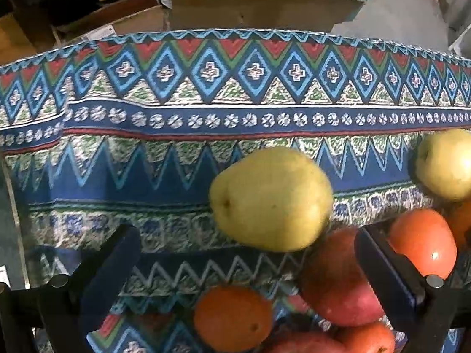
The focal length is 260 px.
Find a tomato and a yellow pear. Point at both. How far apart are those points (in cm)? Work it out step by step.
Tomato: pixel (370, 343), depth ≈ 12.4 cm
Yellow pear: pixel (272, 200), depth ≈ 12.5 cm
Difference across the image ≈ 12.7 cm
Depth difference = 12.5 − 12.4 = 0.1 cm
Distance = √(difference across the image² + depth difference²) = √(12.7² + 0.1²) = 12.7 cm
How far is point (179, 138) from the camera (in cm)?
18.4
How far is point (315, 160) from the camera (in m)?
0.20
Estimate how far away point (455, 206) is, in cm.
17.7
